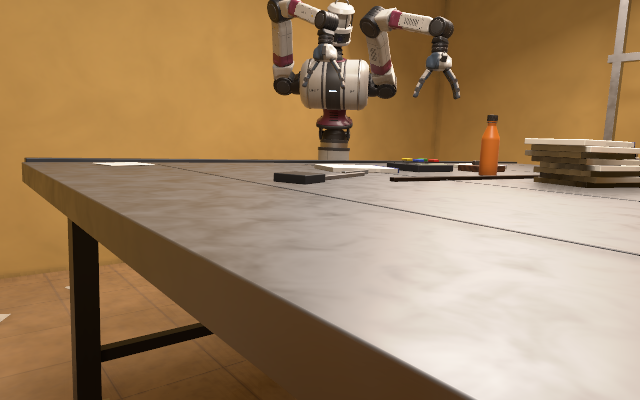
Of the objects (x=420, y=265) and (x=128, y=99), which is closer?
(x=420, y=265)

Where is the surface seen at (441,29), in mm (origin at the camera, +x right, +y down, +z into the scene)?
(433, -607, 1604)

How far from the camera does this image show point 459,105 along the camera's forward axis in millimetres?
4365

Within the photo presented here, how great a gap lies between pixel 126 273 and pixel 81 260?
1.559 metres

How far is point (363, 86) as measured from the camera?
203.7 centimetres

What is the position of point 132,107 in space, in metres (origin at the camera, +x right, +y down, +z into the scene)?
(-1.135, -0.560, 2.727)

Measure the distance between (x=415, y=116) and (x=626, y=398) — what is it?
438.0 cm

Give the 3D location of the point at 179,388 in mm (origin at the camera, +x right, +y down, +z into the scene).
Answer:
(-450, 604, 1443)

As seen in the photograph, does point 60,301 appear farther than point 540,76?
No

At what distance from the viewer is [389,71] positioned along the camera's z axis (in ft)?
6.664

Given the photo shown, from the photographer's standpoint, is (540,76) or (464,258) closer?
(464,258)

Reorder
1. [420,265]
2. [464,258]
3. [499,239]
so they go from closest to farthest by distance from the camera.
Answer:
[420,265], [464,258], [499,239]

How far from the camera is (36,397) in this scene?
1362 millimetres

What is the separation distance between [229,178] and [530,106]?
141.46 inches

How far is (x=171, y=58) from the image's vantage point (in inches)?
111.66

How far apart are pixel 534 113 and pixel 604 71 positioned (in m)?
0.582

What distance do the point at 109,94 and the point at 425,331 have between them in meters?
2.832

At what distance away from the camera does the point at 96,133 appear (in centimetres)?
262.1

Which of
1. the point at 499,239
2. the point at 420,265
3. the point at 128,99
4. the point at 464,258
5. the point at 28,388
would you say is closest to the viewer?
the point at 420,265

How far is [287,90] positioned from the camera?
7.023 feet

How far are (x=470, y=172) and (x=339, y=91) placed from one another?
2.578 ft

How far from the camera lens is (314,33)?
137.71 inches

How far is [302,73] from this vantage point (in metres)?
2.069
